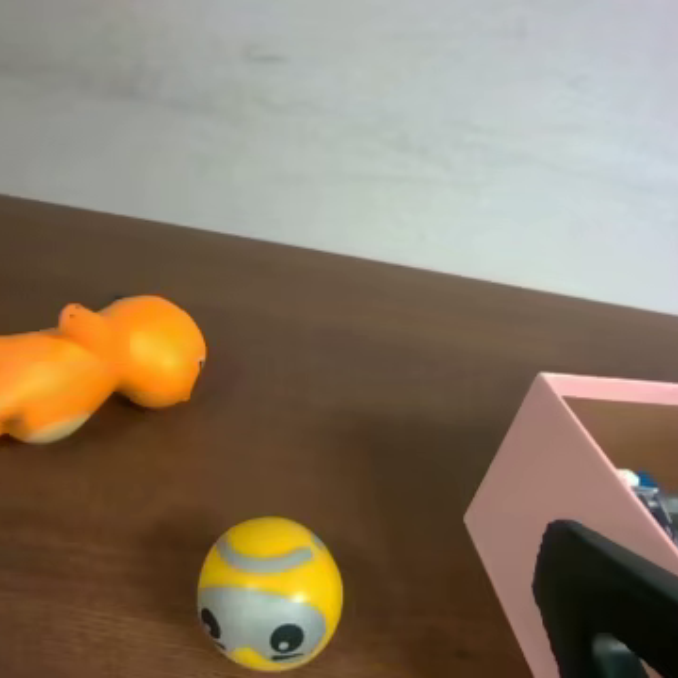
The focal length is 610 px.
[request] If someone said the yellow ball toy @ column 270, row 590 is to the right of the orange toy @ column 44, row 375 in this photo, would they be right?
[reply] yes
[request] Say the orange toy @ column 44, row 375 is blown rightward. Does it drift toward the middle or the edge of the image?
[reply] the middle
